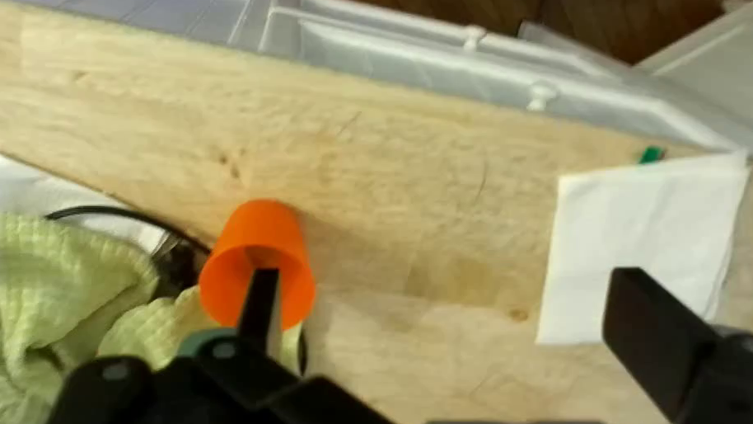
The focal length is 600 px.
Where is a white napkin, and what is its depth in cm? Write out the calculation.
Pixel: (642, 242)
Opposite edges: (548, 259), (733, 240)
Span in pixels = √((733 - 548)² + (259 - 240)²) = 186 px
Physical span ≈ 16.0 cm
Distance = focal length × physical span / span in pixels = 600 × 16.0 / 186 = 51.6 cm
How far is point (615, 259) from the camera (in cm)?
51.1
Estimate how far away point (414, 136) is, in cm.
44.4
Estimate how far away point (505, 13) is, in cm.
124.8
